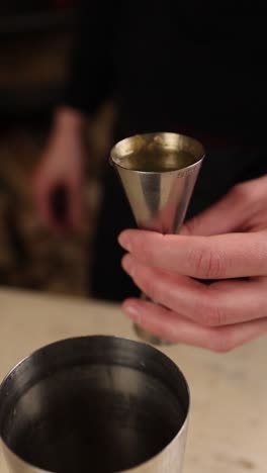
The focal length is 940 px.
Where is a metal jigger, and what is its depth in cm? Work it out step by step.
Location: (158, 183)
Edges: (152, 343), (160, 132)
Size in pixels = √((160 − 152)² + (343 − 132)²) = 211 px
True size ≈ 10.0 cm
Depth = focal length × true size / size in pixels = 940 × 10.0 / 211 = 44.5 cm
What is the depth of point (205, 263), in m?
0.44
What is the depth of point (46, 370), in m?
0.41
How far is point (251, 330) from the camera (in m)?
0.47
